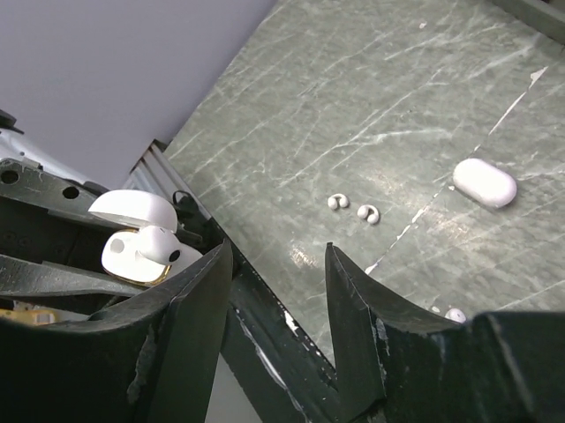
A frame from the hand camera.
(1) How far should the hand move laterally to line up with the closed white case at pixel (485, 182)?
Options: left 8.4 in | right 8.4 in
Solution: right 8.4 in
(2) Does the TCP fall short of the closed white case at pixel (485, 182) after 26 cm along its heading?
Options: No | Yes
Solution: No
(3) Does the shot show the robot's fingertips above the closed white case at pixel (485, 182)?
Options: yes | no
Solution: no
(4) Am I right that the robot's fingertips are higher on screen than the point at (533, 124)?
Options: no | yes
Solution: no
